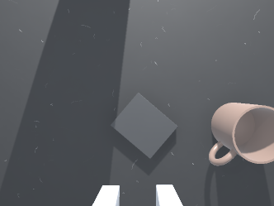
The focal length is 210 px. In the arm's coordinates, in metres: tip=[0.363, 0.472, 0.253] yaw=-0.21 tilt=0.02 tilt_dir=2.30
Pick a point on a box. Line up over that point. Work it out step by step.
Box: at (143, 126)
Going straight down, the gripper lands at: (140, 128)
Offset right in the picture: about 0.005 m
Offset up in the picture: about 0.004 m
Picture right, in the arm's axes = (cos(yaw), sin(yaw)) = (cos(-0.21), sin(-0.21)) = (0.978, -0.208)
Picture up, in the arm's axes = (-sin(yaw), cos(yaw)) = (0.208, 0.978)
Move = offset right * picture right + offset up * picture up = 0.005 * (0.978, -0.208) + 0.004 * (0.208, 0.978) = (0.006, 0.003) m
New position = tip + move = (0.363, 0.472) + (0.006, 0.003) = (0.369, 0.475) m
Distance to move = sqrt(0.006^2 + 0.003^2) = 0.007 m
Lined up before the move (within 0.02 m)? 0.007 < 0.02, so yes
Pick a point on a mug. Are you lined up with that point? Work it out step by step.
Mug: at (251, 133)
Going straight down, the gripper lands at: (140, 128)
Offset right in the picture: about 0.201 m
Offset up in the picture: about -0.010 m
Picture right, in the arm's axes = (cos(yaw), sin(yaw)) = (cos(-0.21), sin(-0.21)) = (0.978, -0.208)
Picture up, in the arm's axes = (-sin(yaw), cos(yaw)) = (0.208, 0.978)
Move = offset right * picture right + offset up * picture up = 0.201 * (0.978, -0.208) + (-0.010) * (0.208, 0.978) = (0.194, -0.052) m
New position = tip + move = (0.363, 0.472) + (0.194, -0.052) = (0.557, 0.420) m
Distance to move = sqrt(0.194^2 + (-0.052)^2) = 0.201 m
Lined up (within 0.02 m)? 0.201 >= 0.02, so no
